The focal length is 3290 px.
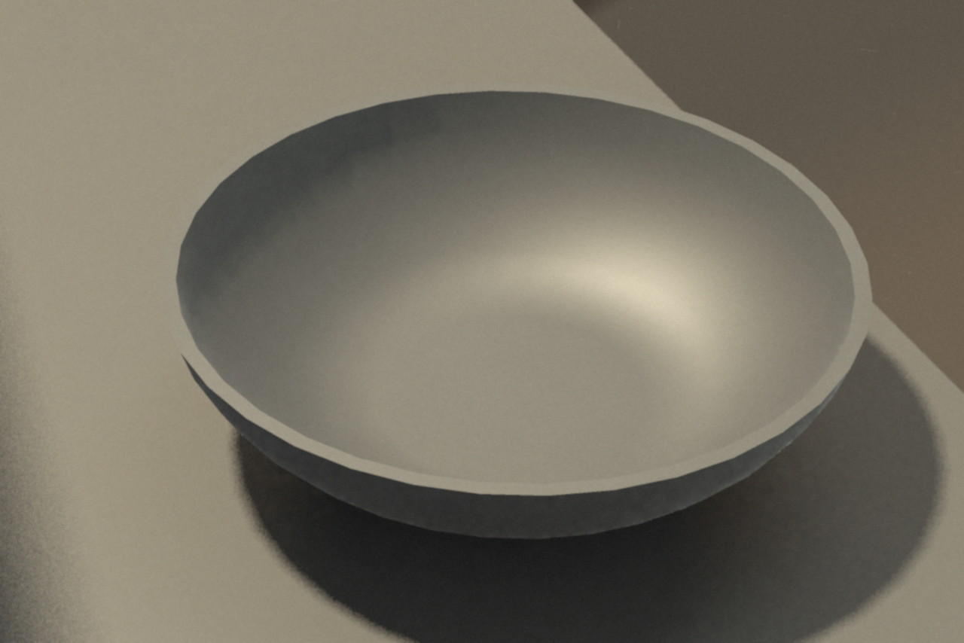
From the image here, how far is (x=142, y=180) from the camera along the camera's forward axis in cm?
65.1

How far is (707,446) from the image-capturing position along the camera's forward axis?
576 mm

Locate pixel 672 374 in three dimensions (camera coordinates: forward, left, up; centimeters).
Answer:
(59.7, -3.5, -1.0)

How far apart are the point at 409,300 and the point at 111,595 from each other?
0.307ft

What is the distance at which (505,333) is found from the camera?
0.606 m

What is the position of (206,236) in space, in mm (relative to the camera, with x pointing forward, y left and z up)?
(589, 49, 15)

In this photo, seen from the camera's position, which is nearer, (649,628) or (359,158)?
(649,628)

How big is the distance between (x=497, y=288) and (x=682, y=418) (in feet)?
0.166

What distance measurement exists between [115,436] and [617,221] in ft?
0.344

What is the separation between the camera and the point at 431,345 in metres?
0.602

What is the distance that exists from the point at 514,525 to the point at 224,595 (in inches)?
2.08

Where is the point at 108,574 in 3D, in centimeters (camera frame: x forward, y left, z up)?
(55.4, 6.3, -4.3)

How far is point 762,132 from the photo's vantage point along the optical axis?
7.623 ft

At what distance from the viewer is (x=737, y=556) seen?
0.562 meters

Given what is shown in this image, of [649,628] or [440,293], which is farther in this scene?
[440,293]

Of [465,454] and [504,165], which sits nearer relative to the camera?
[465,454]

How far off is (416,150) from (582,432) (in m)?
0.072

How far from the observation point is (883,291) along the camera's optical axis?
2171mm

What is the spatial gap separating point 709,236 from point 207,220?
9.4 centimetres

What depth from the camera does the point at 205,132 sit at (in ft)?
2.184

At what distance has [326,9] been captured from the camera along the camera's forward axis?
706mm
